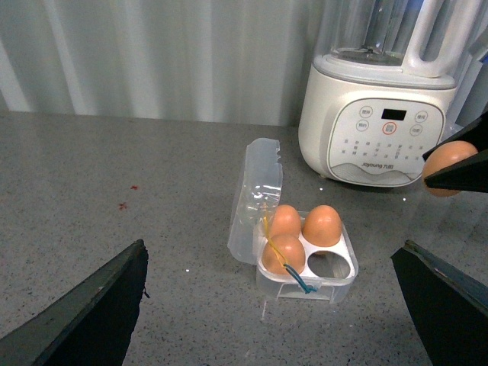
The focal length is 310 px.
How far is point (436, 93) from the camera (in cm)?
40.2
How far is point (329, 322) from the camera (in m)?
0.287
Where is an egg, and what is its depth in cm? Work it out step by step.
Location: (322, 225)
Endpoints: (304, 221), (341, 230)
Size in the image = √((341 − 304)² + (230 − 221)²) = 38 px
True size ≈ 3.9 cm
Distance = focal length × true size ÷ size in the image = 310 × 3.9 ÷ 38 = 31.8 cm
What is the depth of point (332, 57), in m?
0.464
